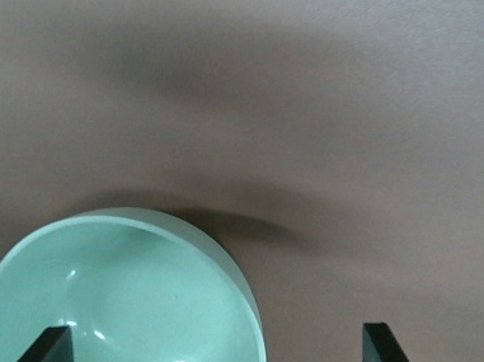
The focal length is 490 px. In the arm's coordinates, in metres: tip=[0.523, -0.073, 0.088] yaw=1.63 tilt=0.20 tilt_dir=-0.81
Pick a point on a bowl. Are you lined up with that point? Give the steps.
Bowl: at (136, 342)
Where the gripper would land: (258, 222)
Gap right in the picture ≈ -0.069 m
Gap up in the picture ≈ -0.073 m
Picture right, in the arm's axes = (cos(yaw), sin(yaw)) = (cos(1.63), sin(1.63)) = (-0.059, 0.998)
Picture up, in the arm's axes = (-sin(yaw), cos(yaw)) = (-0.998, -0.059)
Move = gap right * picture right + gap up * picture up = -0.069 * (-0.059, 0.998) + (-0.073) * (-0.998, -0.059) = (0.077, -0.065) m
New position = tip + move = (0.523, -0.073) + (0.077, -0.065) = (0.600, -0.138) m
Length of the move = sqrt(0.077^2 + (-0.065)^2) = 0.101 m
Lined up (within 0.02 m)? 0.101 >= 0.02, so no
